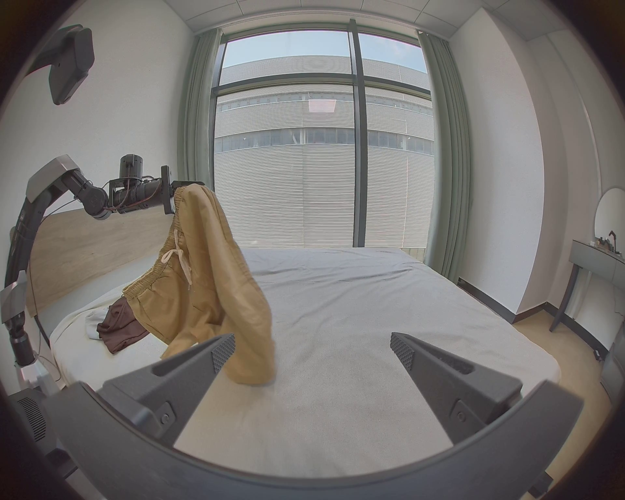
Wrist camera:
> Could you check which is nearer to the camera, the spot at pixel (350, 264) or the spot at pixel (411, 179)?
spot at pixel (350, 264)
> I want to know how far the spot at pixel (405, 161) is from the camera. (in m) Number only.
1.33
> i need the depth for the spot at pixel (229, 207)
(in m) Number only.
1.53
